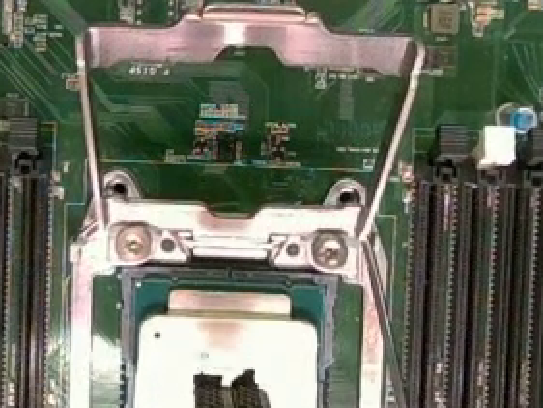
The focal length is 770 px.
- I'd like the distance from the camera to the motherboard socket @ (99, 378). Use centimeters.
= 18.8
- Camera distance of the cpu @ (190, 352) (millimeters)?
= 181
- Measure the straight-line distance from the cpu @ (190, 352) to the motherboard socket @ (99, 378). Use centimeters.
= 2.6
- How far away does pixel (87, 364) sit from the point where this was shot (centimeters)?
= 18.7
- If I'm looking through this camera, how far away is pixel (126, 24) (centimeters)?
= 18.1
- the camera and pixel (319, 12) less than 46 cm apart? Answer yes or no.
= yes
